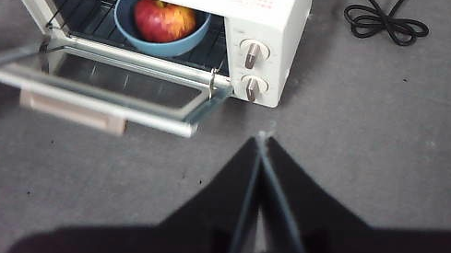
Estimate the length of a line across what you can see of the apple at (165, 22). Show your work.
Real size: about 7.8 cm
Opposite edges: (134, 16), (194, 28)
Size in pixels = sqrt((194 - 134)^2 + (28 - 16)^2) = 61 px
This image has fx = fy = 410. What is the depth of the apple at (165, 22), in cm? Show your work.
Depth = focal length * real size / size in pixels = 410 * 7.8 / 61 = 52.4 cm
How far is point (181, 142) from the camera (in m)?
0.582
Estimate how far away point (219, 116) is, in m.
0.609
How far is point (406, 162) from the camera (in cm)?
57.7
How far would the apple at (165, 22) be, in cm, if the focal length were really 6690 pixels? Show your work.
Depth = focal length * real size / size in pixels = 6690 * 7.8 / 61 = 855.4 cm
